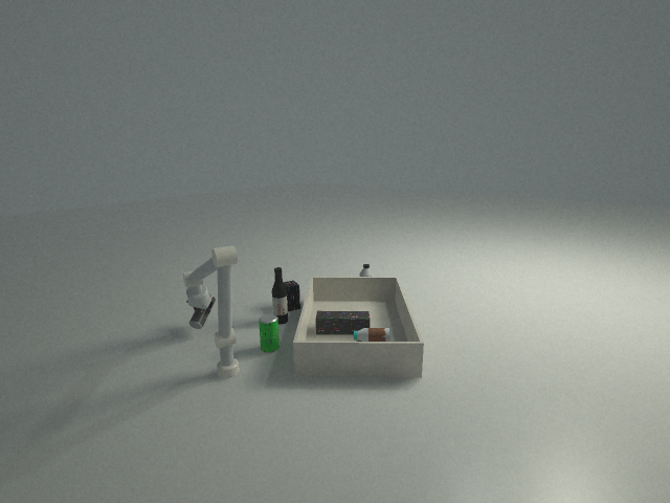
Operator: How far from the box at (292,296) is the can at (269,333)?
[1] 71 centimetres [2] 281 centimetres [3] 36 centimetres [4] 141 centimetres
Robot: 3
Operator: How far is the bottle at (373,334) from where the picture was taken?
[1] 238 centimetres [2] 76 centimetres [3] 134 centimetres [4] 420 centimetres
Robot: 3
Operator: How far away does the spot at pixel (310,342) sit from the point where this was shot?
[1] 172 centimetres [2] 115 centimetres
Robot: 2
Operator: Between the box at (292,296) and the spot at pixel (13,278), how much farther out is the latter?
[1] 123 centimetres [2] 47 centimetres [3] 76 centimetres
Robot: 2
Operator: Of the two, the spot at pixel (366,424) and the can at (269,333), which is closest to the camera?
[1] the spot at pixel (366,424) [2] the can at (269,333)
Robot: 1
